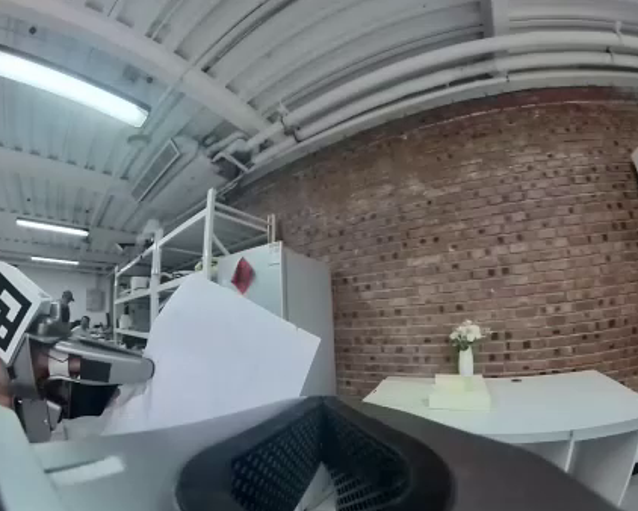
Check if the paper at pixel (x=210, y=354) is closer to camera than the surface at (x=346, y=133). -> Yes
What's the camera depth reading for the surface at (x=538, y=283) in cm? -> The camera is 91 cm from the surface at (x=538, y=283).
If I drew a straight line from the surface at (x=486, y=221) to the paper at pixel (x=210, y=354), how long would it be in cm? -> About 144 cm, straight-line.
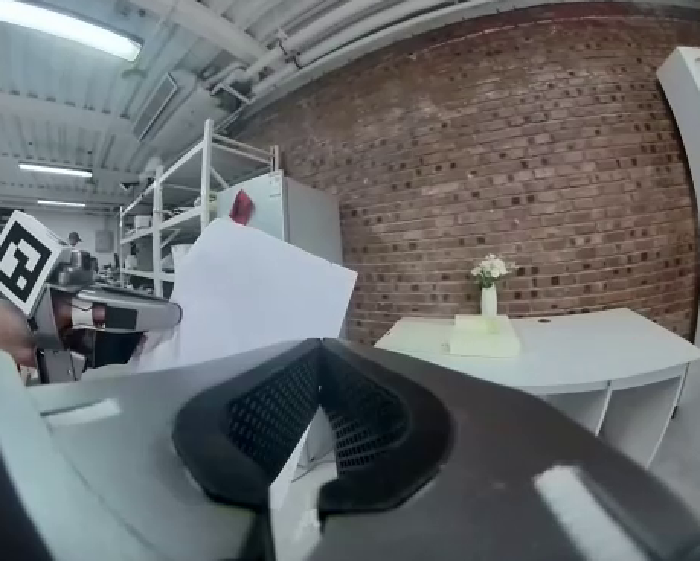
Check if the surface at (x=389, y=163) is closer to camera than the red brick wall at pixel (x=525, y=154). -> No
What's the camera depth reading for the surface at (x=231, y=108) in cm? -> The camera is 158 cm from the surface at (x=231, y=108).
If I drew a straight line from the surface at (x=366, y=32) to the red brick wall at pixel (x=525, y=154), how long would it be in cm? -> About 119 cm, straight-line.
